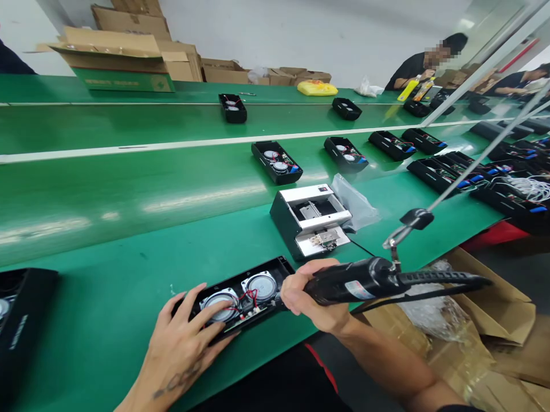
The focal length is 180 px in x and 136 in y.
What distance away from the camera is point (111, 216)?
0.503 m

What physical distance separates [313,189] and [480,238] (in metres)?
1.542

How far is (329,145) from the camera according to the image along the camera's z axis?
73.3cm

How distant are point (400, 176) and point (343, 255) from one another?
536 millimetres

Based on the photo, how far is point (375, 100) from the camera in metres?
1.416

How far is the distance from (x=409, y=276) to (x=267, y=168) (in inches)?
20.73

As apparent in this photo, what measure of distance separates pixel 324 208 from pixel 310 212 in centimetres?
7.6

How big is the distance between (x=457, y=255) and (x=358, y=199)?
1.169 m

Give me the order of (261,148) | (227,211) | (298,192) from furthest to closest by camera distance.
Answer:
(261,148)
(227,211)
(298,192)

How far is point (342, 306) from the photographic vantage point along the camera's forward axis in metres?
0.206

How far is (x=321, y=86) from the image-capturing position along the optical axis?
1.174 metres

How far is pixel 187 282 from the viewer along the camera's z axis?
38.3 centimetres

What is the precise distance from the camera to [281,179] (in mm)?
573

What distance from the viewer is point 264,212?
515 mm

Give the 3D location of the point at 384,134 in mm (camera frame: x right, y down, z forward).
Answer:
(539, -466, 849)

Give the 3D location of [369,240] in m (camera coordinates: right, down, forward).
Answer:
(0.273, 0.131, 0.505)

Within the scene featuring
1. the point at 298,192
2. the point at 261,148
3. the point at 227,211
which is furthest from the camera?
the point at 261,148

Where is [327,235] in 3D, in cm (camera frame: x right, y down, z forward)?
(11.1, 8.3, 37.4)

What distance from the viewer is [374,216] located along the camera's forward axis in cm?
35.3

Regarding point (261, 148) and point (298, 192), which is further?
point (261, 148)

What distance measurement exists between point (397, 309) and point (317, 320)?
919 millimetres

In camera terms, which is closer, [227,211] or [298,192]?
[298,192]
